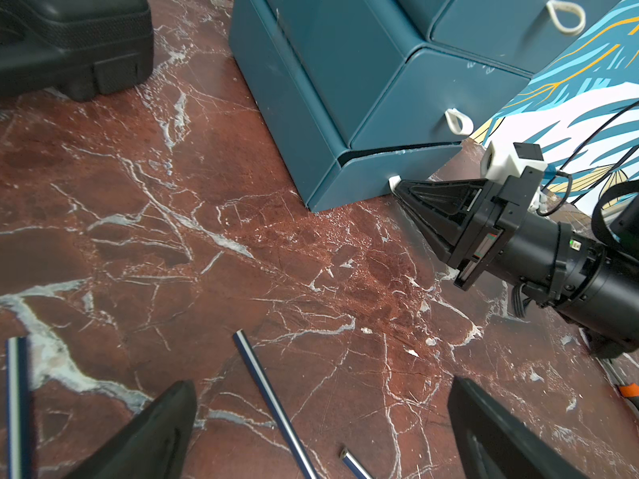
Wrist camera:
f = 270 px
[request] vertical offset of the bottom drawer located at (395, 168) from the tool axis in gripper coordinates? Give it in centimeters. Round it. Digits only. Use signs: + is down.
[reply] -3
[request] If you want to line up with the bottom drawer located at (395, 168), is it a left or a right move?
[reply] right
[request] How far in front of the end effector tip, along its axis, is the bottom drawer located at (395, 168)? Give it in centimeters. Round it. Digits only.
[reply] 20
